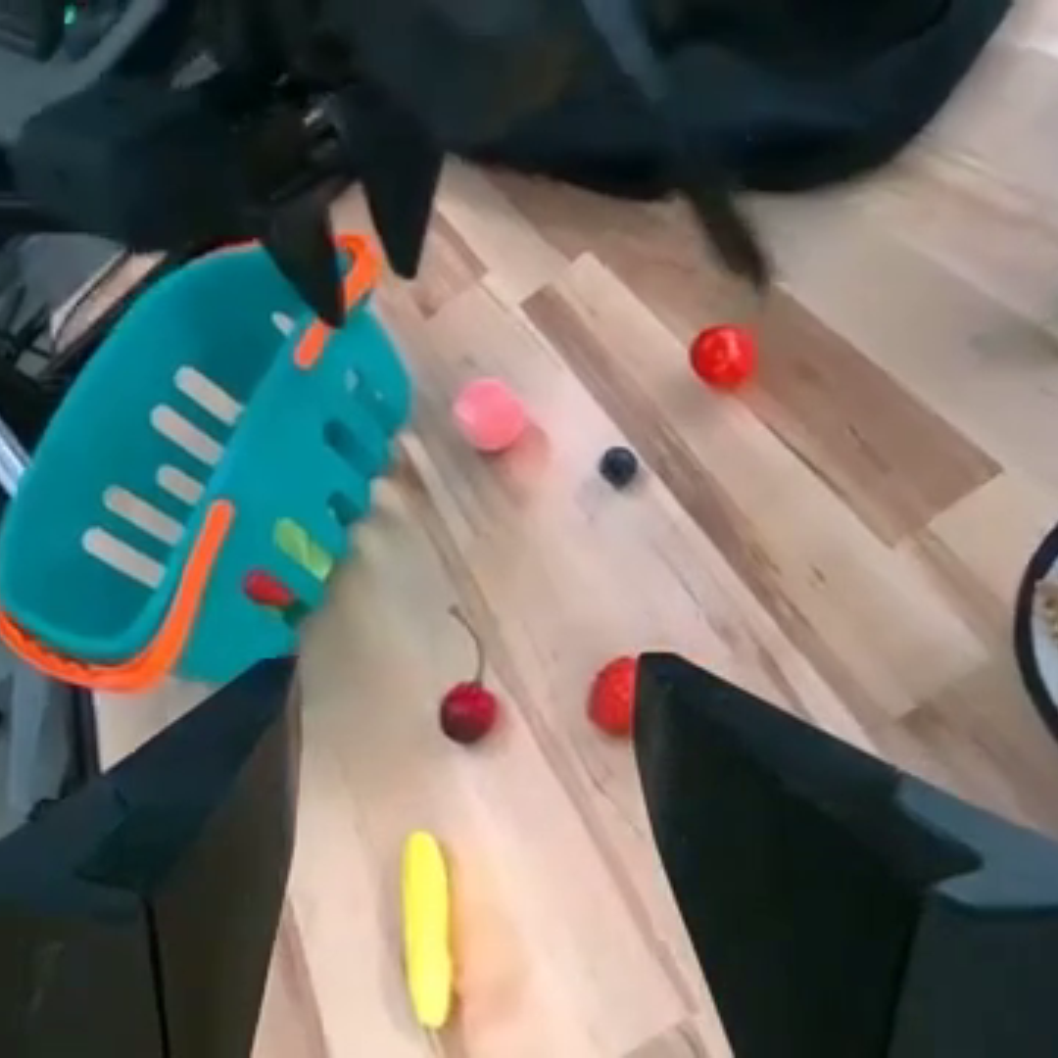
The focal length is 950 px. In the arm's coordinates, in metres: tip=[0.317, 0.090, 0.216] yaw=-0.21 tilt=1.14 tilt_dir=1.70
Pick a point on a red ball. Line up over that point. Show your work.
Red ball: at (727, 342)
Spot straight below the gripper: (924, 1020)
Error right in the image ≈ 0.009 m, after correcting for the viewing angle (in raw pixels, the point is left of the landing spot)
Error up in the image ≈ 0.240 m
Image right, in the arm's axes = (cos(yaw), sin(yaw)) = (cos(-0.21), sin(-0.21)) = (0.978, -0.208)
Image up, in the arm's axes = (-sin(yaw), cos(yaw)) = (0.208, 0.978)
Move = error right × image right + error up × image up = 0.009 × (0.978, -0.208) + 0.240 × (0.208, 0.978) = (0.059, 0.233) m
New position = tip + move = (0.317, 0.090) + (0.059, 0.233) = (0.376, 0.323) m
Length of the move = √(0.059² + 0.233²) = 0.240 m
Lined up already (within 0.02 m)? 0.240 ≥ 0.02, so no
